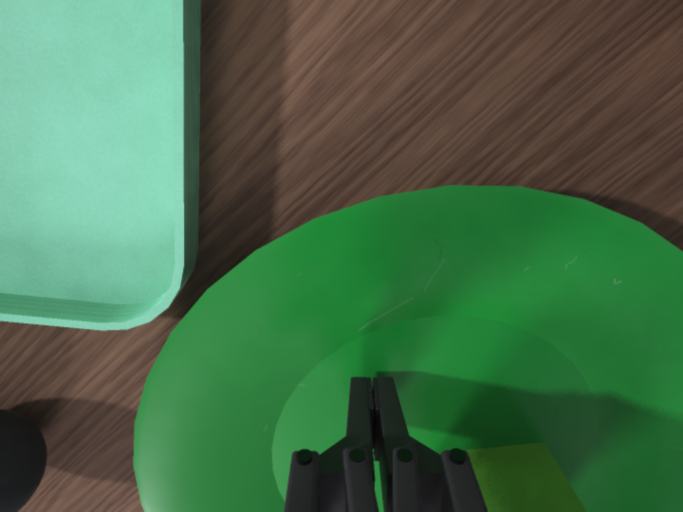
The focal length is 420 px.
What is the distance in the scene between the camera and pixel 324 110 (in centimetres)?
13.4

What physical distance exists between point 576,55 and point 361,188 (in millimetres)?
77

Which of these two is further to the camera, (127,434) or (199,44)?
(127,434)

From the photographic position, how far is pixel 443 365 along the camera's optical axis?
16.6 cm

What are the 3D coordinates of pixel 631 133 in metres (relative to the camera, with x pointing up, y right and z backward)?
(0.040, 0.095, -0.140)

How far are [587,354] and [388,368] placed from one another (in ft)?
0.252

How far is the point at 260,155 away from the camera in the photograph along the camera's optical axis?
0.139m

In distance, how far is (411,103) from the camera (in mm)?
134

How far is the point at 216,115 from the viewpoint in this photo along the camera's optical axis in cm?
13.4

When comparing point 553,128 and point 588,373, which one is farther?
point 588,373

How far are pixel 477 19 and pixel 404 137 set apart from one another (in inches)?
1.55

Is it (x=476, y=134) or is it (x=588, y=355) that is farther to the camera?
(x=588, y=355)

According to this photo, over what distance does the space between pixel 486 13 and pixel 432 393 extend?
0.442 feet

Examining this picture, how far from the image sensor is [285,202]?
0.474 feet

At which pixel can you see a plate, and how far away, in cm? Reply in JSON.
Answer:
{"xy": [454, 338], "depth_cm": 16.2}

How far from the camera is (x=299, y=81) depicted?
131 millimetres

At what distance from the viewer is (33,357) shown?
0.164 meters

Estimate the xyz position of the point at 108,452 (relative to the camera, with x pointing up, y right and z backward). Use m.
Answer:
(-0.084, -0.100, -0.182)
